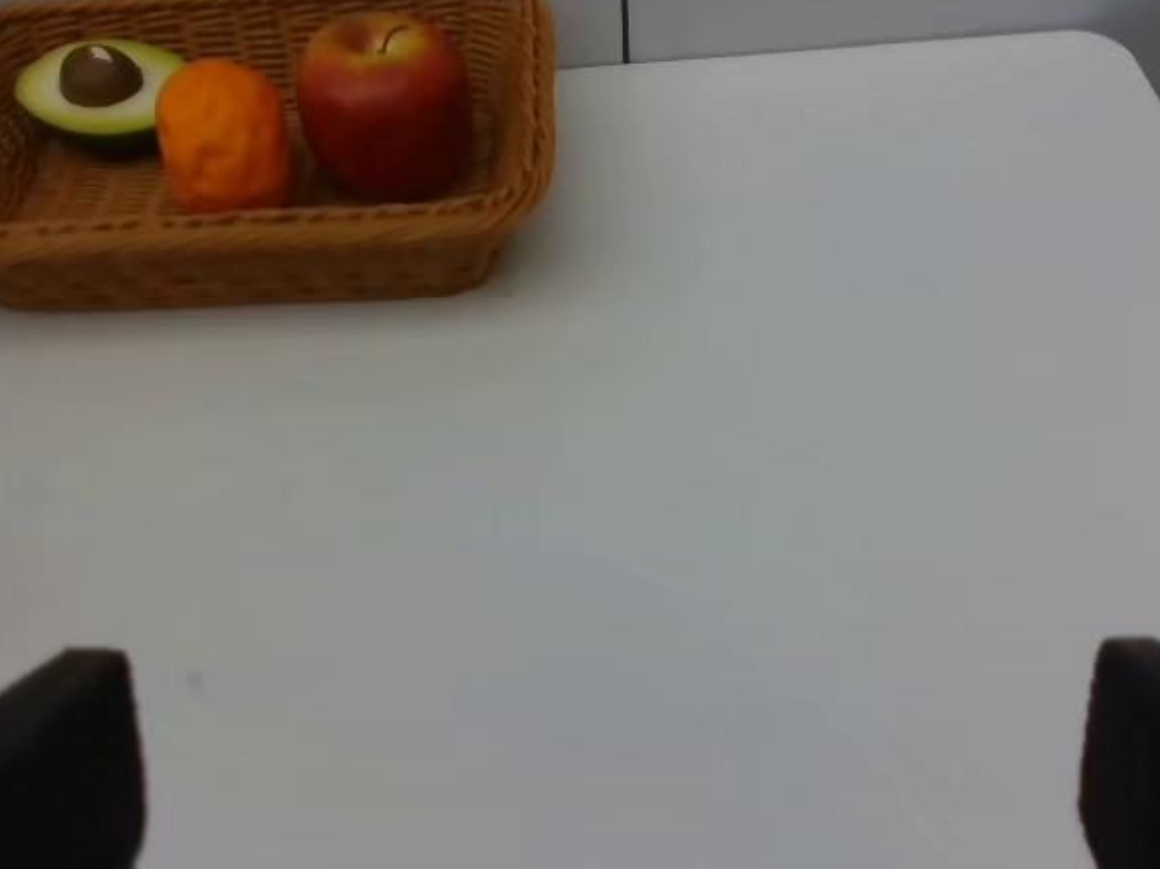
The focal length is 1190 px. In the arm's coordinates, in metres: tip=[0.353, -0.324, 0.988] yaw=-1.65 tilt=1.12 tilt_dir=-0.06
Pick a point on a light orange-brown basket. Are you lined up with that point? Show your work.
Light orange-brown basket: pixel (56, 229)
Where the gripper would land, going straight down: below the image
Offset right in the image ≈ -0.225 m
Offset up in the image ≈ 0.326 m
Image right, in the arm's axes = (cos(yaw), sin(yaw)) = (cos(-1.65), sin(-1.65)) = (-0.079, -0.997)
Image up, in the arm's axes = (-sin(yaw), cos(yaw)) = (0.997, -0.079)
Move = offset right * image right + offset up * image up = -0.225 * (-0.079, -0.997) + 0.326 * (0.997, -0.079) = (0.343, 0.199) m
New position = tip + move = (0.353, -0.324) + (0.343, 0.199) = (0.696, -0.125) m
Distance to move = sqrt(0.343^2 + 0.199^2) = 0.397 m
Lined up (within 0.02 m)? 0.397 >= 0.02, so no
